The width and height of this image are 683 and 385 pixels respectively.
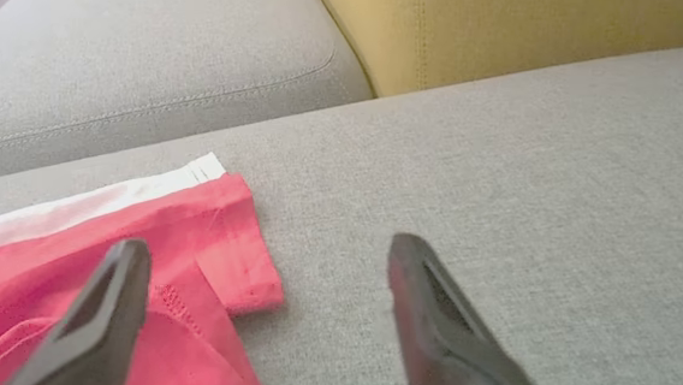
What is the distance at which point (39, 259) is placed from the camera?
250mm

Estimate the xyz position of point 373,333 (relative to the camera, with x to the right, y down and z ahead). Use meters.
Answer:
(0.012, 0.056, 0.238)

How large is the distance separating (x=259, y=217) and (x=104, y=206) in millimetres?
91

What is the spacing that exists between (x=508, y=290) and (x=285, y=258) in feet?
0.322

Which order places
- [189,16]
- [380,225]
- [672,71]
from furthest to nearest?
[189,16], [672,71], [380,225]

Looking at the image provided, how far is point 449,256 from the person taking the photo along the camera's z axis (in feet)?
0.892

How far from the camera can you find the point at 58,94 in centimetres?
59.1

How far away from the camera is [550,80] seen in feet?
1.473

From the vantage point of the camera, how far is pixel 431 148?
35.8cm

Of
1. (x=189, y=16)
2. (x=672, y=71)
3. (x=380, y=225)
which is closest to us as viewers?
(x=380, y=225)

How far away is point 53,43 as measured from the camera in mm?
680

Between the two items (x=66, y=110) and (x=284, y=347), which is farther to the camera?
(x=66, y=110)

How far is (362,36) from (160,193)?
0.396 metres

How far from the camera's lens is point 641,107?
1.254 feet

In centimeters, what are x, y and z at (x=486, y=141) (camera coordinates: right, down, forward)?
(8.3, -2.9, 36.0)

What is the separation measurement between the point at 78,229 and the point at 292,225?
10.7 centimetres

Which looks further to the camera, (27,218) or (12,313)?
(27,218)

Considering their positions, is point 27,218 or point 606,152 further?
point 606,152

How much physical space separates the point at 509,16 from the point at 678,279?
0.338m

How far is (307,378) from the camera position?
22.2cm

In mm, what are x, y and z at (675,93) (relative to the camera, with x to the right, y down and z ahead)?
(206, -62, 398)

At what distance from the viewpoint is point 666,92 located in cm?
39.9

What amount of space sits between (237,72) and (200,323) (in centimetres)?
43.3
